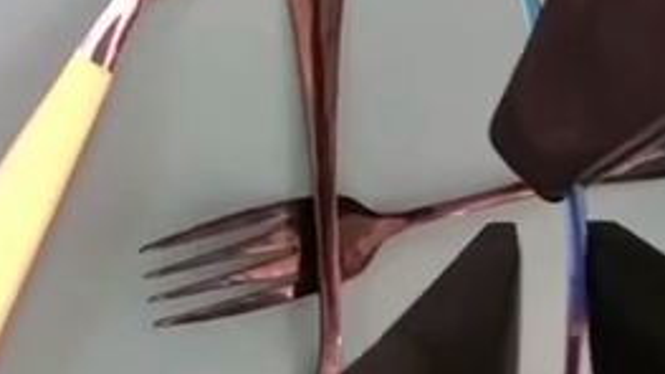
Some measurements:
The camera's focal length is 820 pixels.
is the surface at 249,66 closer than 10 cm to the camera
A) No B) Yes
A
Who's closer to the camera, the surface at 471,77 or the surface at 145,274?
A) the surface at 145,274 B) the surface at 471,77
A
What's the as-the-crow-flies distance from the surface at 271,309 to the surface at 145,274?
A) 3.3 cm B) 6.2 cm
A
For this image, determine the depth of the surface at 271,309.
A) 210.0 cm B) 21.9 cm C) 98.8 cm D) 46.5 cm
B
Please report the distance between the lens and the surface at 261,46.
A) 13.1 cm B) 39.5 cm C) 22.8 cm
C
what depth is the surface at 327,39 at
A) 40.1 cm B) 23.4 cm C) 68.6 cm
B
